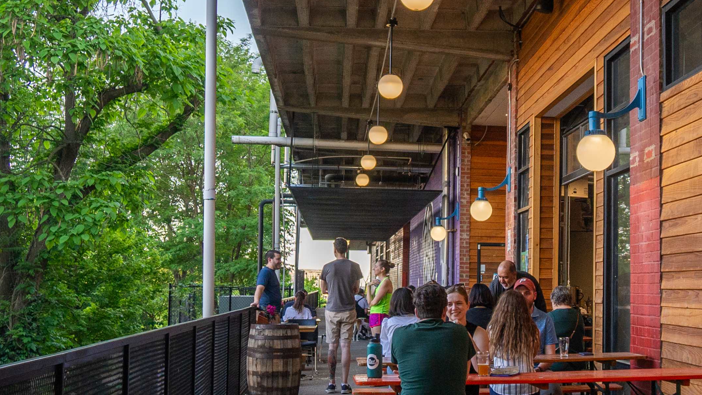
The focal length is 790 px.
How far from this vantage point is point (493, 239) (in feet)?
48.6

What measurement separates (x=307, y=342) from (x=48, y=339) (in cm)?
661

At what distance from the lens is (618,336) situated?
7.43 m

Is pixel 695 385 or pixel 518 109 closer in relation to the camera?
pixel 695 385

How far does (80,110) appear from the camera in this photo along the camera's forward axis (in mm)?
16594

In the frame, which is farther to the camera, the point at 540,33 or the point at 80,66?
the point at 80,66

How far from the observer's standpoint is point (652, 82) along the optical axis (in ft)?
20.6

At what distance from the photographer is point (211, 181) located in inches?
375

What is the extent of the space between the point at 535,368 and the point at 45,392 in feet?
12.7

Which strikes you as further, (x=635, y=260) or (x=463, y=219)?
(x=463, y=219)

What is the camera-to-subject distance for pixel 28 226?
15934 millimetres

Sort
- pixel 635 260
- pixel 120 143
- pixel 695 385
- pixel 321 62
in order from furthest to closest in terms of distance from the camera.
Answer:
pixel 120 143
pixel 321 62
pixel 635 260
pixel 695 385

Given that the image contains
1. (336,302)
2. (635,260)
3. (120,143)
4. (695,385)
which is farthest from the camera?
(120,143)

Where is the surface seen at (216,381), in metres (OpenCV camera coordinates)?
(-1.21, 1.70, 7.42)

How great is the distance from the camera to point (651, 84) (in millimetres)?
6297

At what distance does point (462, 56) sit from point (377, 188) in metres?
5.01

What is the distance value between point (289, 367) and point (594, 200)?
3984 mm

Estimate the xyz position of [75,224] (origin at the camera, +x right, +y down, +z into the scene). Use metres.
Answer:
(-5.00, 0.51, 15.32)

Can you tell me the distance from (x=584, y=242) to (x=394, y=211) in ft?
29.2

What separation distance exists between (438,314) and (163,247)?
31.8m

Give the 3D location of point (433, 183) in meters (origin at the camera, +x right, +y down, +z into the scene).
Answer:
(2.20, -0.38, 20.70)

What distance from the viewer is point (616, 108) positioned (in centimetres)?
753

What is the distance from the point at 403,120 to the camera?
1593 centimetres
